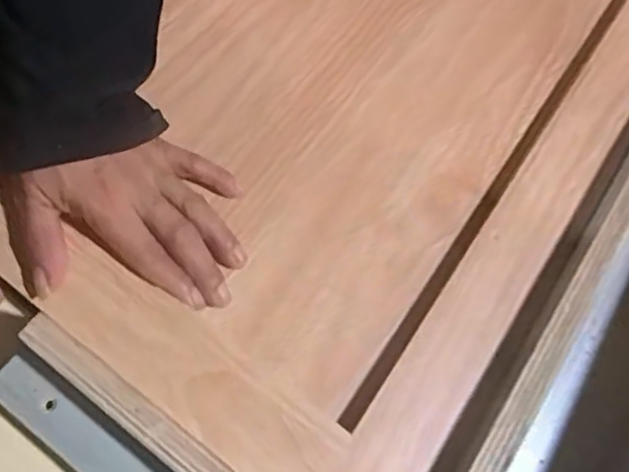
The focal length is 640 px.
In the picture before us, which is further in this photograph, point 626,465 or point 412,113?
point 412,113

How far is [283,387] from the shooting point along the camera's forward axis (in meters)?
0.364

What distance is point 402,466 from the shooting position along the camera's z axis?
364mm

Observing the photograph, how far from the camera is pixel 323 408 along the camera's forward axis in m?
0.367

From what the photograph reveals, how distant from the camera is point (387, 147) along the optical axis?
0.448m

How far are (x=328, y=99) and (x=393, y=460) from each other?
0.235 metres

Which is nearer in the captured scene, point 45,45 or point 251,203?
point 45,45

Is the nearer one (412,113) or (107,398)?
(107,398)

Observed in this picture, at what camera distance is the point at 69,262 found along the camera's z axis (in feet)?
1.156

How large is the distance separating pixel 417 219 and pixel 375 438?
0.143 m

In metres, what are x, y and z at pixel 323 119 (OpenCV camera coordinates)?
(0.004, -0.082, 0.445)

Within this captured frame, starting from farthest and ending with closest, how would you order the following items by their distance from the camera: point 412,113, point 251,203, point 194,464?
point 412,113
point 251,203
point 194,464

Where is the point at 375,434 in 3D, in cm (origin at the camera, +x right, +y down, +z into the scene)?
(3.0, 10.6, 36.6)

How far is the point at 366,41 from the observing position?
18.71 inches

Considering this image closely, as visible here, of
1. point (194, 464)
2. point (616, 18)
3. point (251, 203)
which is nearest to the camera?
point (194, 464)

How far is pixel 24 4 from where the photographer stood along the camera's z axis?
325 millimetres

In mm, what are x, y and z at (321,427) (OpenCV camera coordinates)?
(1, 102, 359)

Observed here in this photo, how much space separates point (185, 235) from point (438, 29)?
0.263 m

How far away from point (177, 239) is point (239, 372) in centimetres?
8.1

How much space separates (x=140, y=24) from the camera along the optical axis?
14.52 inches

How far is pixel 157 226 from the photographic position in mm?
356

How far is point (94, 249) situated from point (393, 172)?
20.4 centimetres

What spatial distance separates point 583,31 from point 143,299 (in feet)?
1.277
